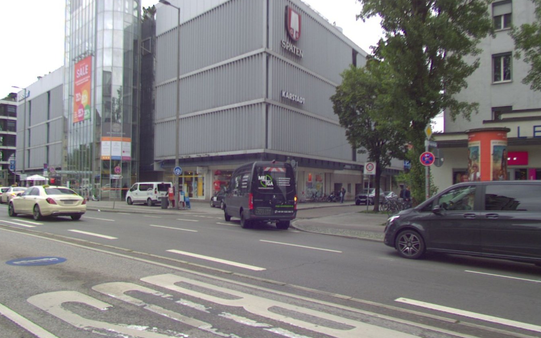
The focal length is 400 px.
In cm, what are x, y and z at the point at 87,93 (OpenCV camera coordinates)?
(-2000, -804, 4292)

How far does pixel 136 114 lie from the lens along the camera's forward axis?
44735 millimetres

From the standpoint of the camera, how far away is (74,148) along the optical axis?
4726cm

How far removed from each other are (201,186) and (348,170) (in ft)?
59.2

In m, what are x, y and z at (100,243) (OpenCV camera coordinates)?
(-4.84, 2.05, 11.12)

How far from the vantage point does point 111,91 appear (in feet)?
133

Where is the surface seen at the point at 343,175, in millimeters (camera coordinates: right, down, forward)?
(8963, 783, 50340)

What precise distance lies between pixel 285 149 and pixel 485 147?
19.9 meters

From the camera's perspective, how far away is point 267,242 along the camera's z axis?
12513 millimetres

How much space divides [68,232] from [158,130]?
98.4ft

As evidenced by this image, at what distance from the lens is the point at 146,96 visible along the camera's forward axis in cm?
4668

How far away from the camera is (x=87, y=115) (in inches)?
1682

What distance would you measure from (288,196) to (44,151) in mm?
67719

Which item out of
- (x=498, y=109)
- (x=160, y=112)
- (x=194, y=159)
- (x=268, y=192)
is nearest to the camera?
(x=268, y=192)

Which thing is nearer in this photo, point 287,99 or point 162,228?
point 162,228

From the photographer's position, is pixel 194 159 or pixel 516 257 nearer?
pixel 516 257

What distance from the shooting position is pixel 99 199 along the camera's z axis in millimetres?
44935

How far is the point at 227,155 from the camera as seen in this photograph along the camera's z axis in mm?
34699

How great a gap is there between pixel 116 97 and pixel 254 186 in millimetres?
30961

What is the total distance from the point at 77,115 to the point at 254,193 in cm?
3719

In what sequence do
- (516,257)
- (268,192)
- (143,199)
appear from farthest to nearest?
(143,199) → (268,192) → (516,257)

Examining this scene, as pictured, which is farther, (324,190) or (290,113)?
(324,190)

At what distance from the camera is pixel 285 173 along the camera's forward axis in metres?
15.3
